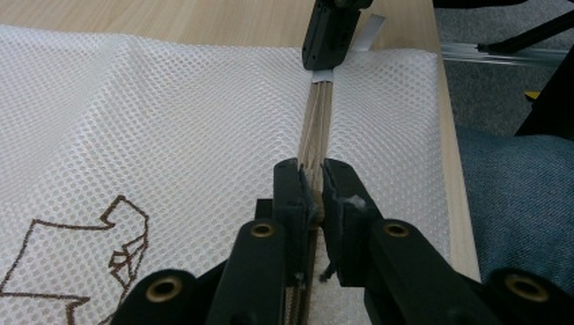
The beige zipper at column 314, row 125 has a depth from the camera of 6.8 in.
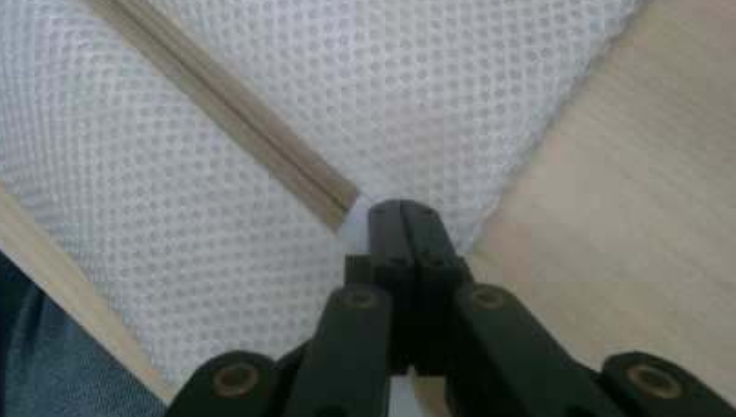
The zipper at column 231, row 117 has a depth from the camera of 4.5 in.
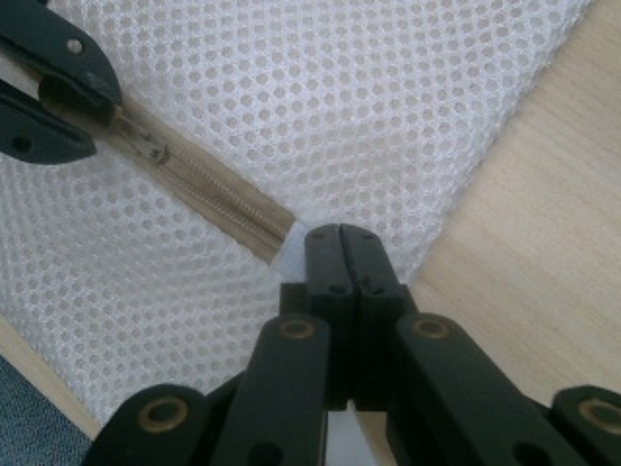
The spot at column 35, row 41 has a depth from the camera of 2.9 in.
